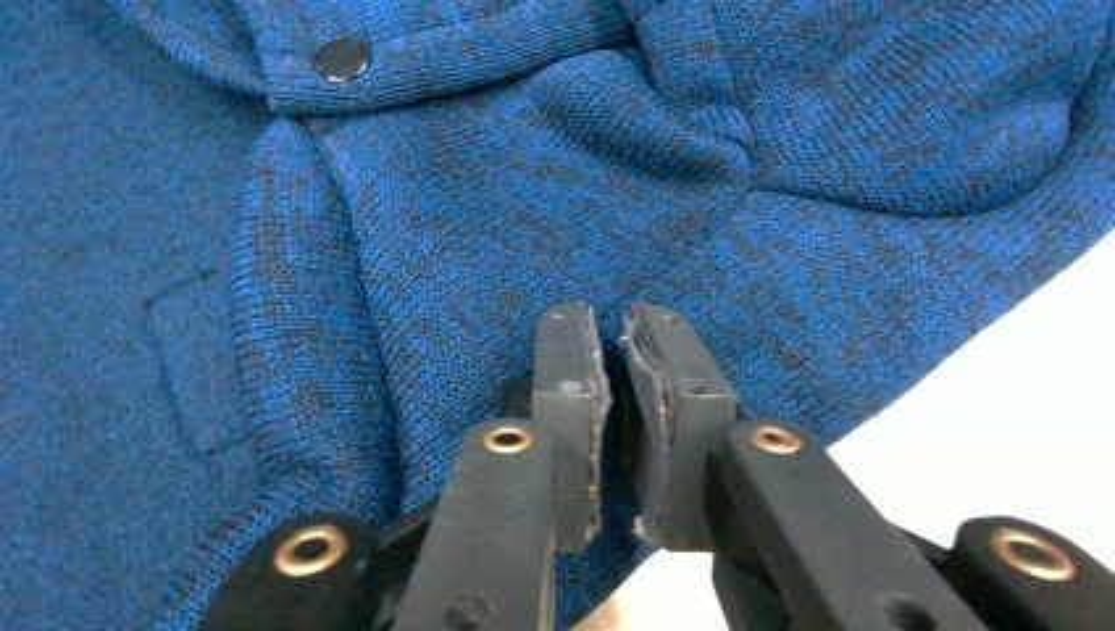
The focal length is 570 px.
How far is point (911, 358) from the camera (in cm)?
11.5
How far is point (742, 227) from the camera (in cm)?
14.3
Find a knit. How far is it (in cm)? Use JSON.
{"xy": [461, 224], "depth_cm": 14.8}
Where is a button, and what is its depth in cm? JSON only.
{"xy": [343, 56], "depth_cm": 16.1}
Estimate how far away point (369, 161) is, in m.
0.15
